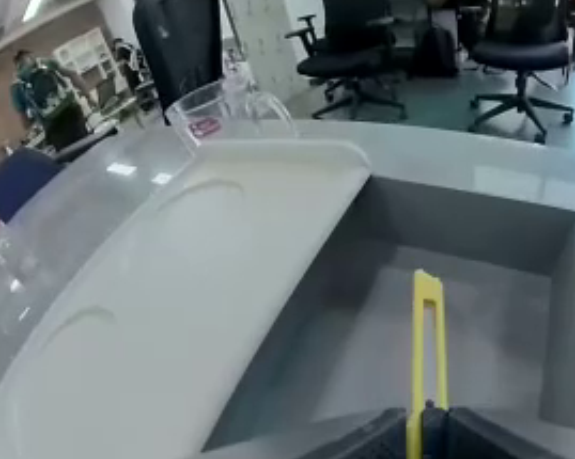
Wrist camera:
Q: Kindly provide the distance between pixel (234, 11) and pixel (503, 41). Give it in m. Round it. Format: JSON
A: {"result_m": 3.02}
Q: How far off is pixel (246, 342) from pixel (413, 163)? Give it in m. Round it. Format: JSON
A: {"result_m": 0.24}
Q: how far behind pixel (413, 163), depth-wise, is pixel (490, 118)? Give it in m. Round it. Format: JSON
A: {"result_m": 1.37}
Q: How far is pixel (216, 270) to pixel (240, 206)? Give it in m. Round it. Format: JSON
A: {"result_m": 0.05}
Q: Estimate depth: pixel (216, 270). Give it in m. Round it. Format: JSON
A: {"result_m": 0.16}
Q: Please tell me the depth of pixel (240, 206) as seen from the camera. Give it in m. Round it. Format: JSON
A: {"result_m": 0.19}
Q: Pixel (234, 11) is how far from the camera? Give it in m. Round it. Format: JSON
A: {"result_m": 3.38}
